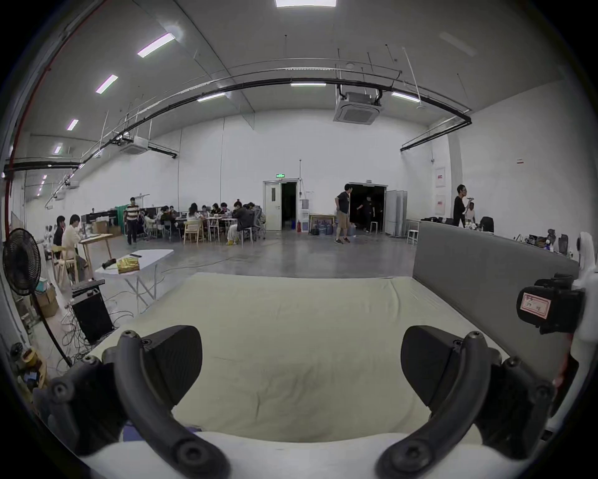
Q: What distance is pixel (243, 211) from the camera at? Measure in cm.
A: 470.8
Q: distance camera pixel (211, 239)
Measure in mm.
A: 5468
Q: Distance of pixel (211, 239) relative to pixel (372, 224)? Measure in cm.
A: 647.7
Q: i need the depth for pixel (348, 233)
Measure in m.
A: 6.334
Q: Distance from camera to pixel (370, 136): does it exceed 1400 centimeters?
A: no
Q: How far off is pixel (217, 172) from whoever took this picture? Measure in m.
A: 6.833
